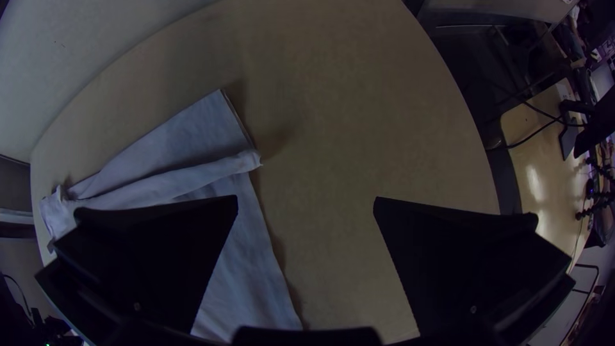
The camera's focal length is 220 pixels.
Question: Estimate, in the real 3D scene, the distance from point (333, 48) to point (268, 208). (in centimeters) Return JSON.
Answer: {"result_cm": 21.4}

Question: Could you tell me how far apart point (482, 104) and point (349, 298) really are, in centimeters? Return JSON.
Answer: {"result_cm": 147.1}

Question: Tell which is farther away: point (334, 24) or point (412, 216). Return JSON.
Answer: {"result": "point (334, 24)"}

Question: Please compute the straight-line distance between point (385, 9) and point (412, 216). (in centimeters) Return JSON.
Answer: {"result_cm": 33.0}

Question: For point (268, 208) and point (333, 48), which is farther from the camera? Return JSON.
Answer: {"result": "point (333, 48)"}

